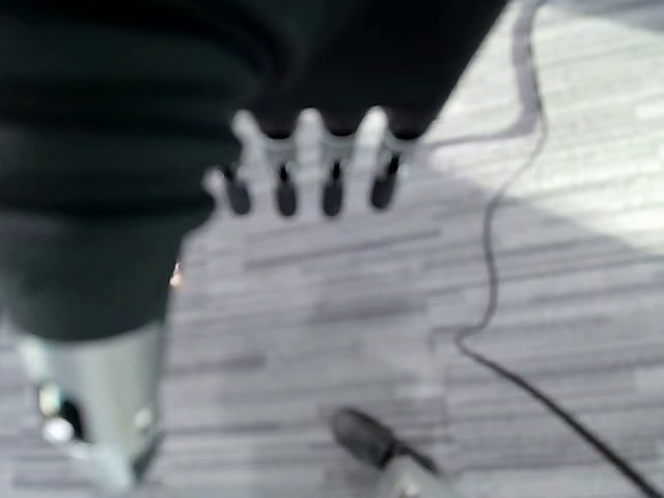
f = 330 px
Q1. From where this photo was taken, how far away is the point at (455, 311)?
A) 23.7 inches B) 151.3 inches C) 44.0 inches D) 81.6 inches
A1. A) 23.7 inches

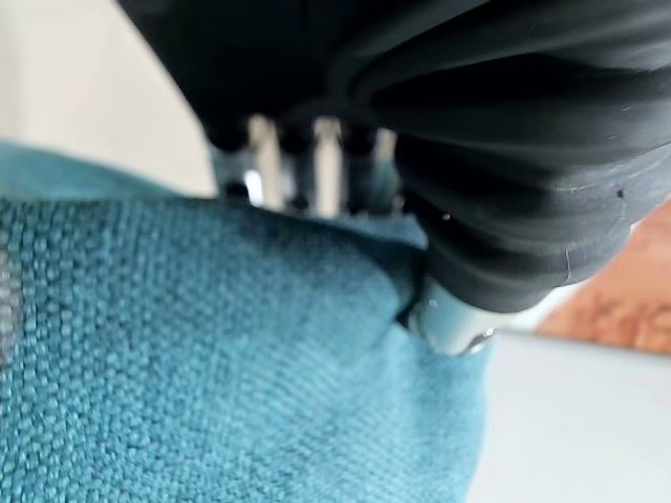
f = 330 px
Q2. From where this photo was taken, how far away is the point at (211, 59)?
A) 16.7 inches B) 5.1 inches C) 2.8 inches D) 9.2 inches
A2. C) 2.8 inches

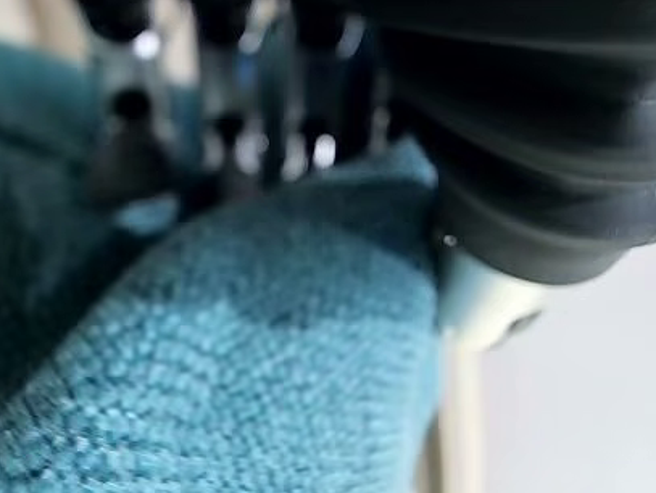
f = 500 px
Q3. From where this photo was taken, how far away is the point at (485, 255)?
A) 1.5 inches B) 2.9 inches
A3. B) 2.9 inches

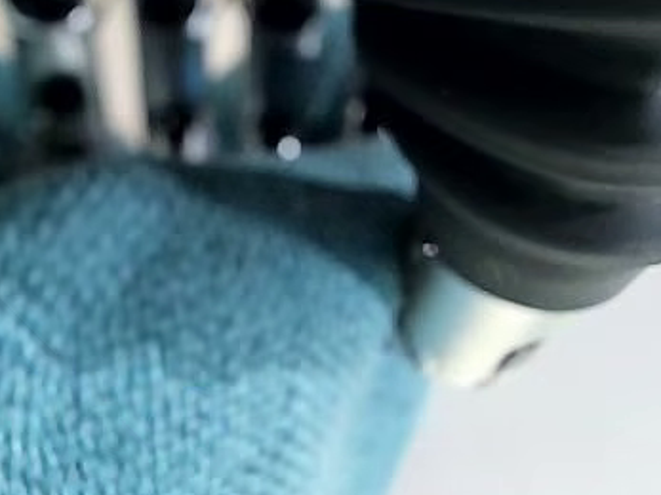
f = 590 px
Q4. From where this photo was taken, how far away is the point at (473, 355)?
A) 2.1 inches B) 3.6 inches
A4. B) 3.6 inches

